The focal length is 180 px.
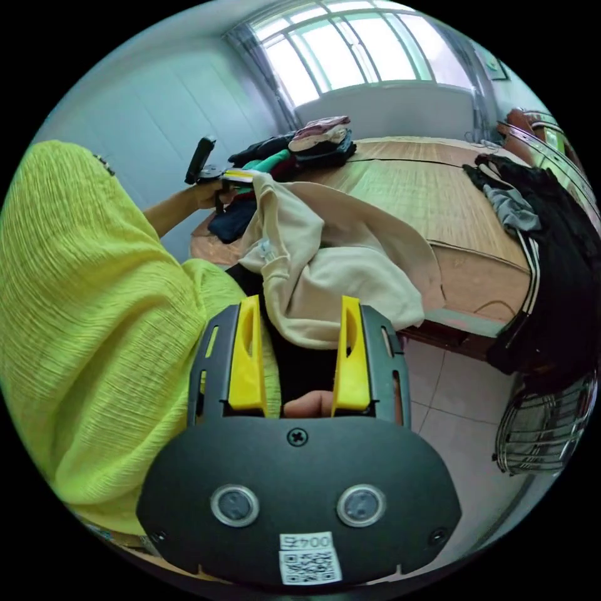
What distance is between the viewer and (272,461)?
0.038 m

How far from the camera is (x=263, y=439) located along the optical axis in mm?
44

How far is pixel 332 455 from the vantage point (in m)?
0.039

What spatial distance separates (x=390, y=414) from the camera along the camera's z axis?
54 mm

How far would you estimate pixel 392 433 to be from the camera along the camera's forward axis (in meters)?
0.042

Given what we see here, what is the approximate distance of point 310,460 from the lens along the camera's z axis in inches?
1.52

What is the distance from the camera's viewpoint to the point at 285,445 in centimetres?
4.2

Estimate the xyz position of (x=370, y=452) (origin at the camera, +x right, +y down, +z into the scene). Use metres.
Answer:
(0.022, 0.044, 0.039)

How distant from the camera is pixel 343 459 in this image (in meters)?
0.038

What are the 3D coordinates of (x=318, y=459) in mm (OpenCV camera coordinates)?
(6, 44, 39)

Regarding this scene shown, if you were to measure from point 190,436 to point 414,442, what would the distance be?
73mm

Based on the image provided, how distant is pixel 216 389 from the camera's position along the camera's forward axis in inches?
2.51

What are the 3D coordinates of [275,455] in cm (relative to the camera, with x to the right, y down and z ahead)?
(-0.7, 4.4, 4.0)
